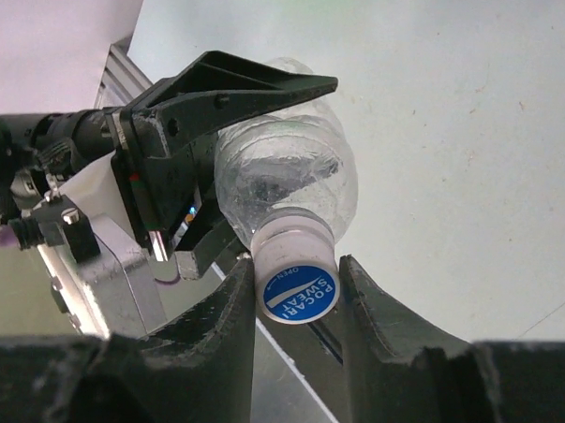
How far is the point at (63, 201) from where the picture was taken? 14.8 cm
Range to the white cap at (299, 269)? 12.8 cm
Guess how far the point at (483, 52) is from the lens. 32.5 cm
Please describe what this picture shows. A black robotic gripper holds a clear plastic bottle with a white cap above a pale, marked surface, while two dark fingers in the foreground reach toward the cap.
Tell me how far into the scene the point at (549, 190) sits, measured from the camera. 30.3 cm
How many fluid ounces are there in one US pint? 16 fluid ounces
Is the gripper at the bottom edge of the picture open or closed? It is partly open, with its fingertips on either side of the cap.
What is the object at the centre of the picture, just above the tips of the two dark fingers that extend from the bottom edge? It is a white bottle cap with a blue label on its top.
